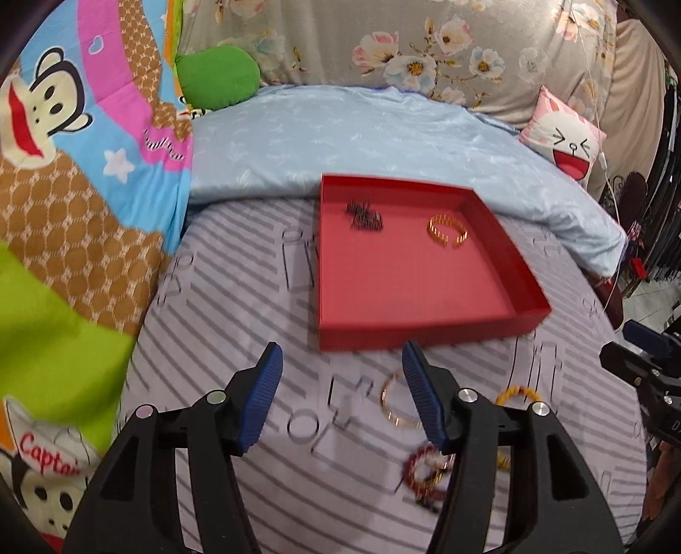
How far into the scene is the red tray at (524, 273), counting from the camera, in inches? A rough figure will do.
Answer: 10 in
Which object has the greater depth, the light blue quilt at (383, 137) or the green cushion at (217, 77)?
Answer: The green cushion
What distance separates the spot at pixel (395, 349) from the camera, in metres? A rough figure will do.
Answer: 0.23 m
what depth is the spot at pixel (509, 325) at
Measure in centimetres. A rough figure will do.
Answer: 22 cm
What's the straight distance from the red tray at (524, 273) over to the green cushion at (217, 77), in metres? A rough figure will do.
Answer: 0.98 m
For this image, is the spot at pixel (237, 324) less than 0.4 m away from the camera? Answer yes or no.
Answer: Yes
